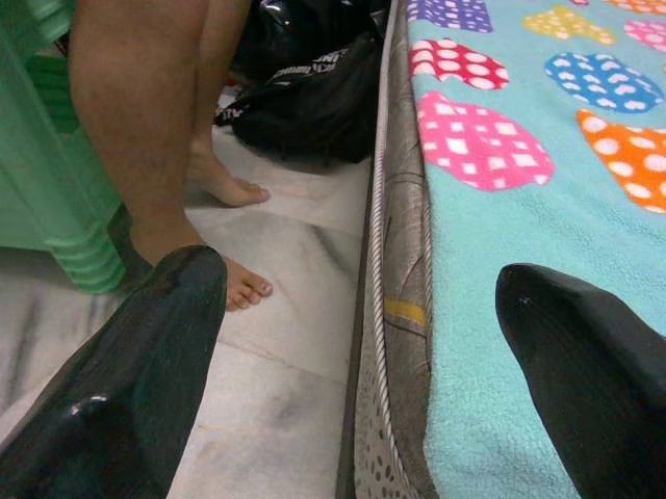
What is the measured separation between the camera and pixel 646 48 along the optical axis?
0.570 metres

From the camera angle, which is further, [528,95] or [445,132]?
[528,95]

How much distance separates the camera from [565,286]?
0.257 feet

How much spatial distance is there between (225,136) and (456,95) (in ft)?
2.480

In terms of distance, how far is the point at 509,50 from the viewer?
525mm

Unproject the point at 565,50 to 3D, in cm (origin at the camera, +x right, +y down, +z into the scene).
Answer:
(28.9, -25.5, 54.2)

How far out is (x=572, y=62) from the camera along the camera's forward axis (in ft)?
1.688

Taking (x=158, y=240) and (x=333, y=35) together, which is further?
(x=333, y=35)

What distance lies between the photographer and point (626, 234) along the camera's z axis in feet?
0.979

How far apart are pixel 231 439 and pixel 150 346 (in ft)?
2.036

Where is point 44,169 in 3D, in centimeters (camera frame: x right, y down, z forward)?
(-38.8, -10.7, 56.3)

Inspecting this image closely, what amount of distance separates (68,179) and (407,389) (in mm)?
577

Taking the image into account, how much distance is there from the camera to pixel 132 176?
507 mm

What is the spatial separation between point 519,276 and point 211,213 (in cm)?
84.5

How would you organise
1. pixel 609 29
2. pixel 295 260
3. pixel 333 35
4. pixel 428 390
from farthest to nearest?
pixel 333 35, pixel 295 260, pixel 609 29, pixel 428 390

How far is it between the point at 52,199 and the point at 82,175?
53mm

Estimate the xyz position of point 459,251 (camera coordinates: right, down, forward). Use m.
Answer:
(0.077, 0.000, 0.270)

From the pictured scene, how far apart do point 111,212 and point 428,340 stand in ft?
2.108

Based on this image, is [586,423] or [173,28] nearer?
[586,423]

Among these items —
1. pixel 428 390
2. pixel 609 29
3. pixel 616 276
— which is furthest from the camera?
pixel 609 29

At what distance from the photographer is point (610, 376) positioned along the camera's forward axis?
0.209 ft

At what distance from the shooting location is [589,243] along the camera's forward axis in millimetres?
287

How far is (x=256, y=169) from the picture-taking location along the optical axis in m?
0.980
